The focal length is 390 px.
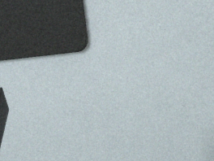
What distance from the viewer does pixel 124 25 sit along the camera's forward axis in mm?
377

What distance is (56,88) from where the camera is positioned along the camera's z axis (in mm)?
397

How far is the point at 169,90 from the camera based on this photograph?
392mm

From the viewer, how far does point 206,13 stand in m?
0.371

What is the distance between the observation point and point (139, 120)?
40.2 centimetres

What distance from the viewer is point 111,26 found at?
0.378 metres
